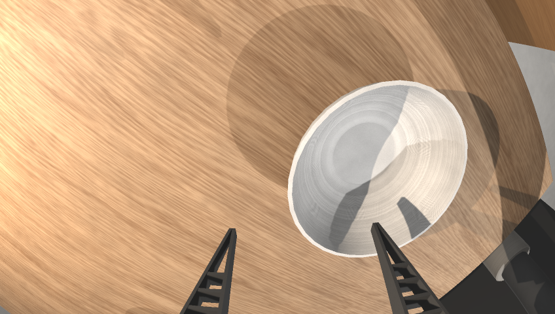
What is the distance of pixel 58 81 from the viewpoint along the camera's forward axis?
0.600 ft

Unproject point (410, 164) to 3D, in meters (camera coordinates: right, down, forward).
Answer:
(0.124, 0.007, 0.235)

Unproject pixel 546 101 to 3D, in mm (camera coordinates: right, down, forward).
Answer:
(1505, -310, 983)

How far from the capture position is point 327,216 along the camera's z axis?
0.764 feet

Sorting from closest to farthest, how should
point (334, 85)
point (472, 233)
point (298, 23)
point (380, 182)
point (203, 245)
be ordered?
point (298, 23) < point (334, 85) < point (380, 182) < point (203, 245) < point (472, 233)

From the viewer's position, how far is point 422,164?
0.746 ft

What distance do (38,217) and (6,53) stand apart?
0.195 metres

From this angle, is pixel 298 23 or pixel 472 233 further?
pixel 472 233

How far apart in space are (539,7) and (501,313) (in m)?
0.649

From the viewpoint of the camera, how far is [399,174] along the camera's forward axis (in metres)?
0.242

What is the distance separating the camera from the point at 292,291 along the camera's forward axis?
31.3 centimetres

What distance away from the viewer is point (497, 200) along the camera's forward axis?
11.34 inches

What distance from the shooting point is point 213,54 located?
0.192m

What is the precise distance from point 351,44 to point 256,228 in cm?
19.0

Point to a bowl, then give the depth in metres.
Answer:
(377, 167), 0.241 metres

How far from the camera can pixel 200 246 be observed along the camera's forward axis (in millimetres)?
269

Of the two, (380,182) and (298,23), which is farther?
(380,182)

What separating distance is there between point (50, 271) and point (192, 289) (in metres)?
0.233
